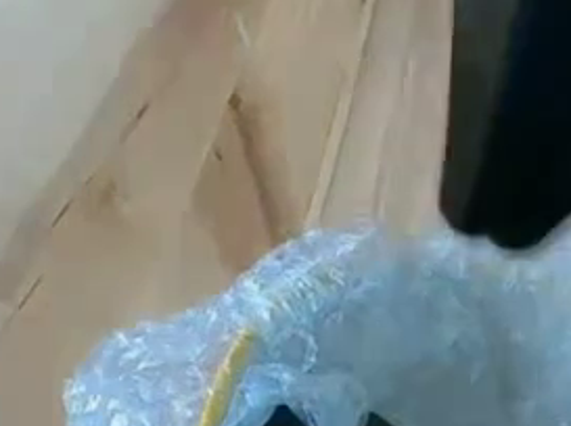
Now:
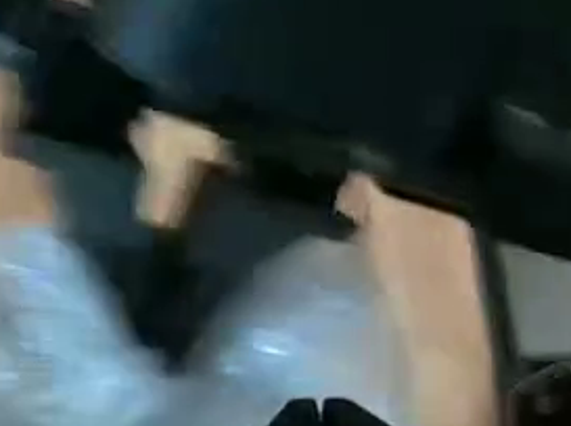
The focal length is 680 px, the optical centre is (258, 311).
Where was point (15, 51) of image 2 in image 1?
moved
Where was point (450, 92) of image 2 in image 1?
moved
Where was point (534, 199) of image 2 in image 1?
moved
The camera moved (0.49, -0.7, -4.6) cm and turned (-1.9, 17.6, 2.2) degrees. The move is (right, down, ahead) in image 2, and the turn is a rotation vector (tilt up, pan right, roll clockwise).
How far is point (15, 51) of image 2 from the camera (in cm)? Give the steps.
Same point in image 1: it moved, so can't triangulate
Depth ≈ 13.4 cm
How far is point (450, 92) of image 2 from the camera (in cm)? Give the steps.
Same point in image 1: it moved, so can't triangulate
Depth ≈ 9.6 cm
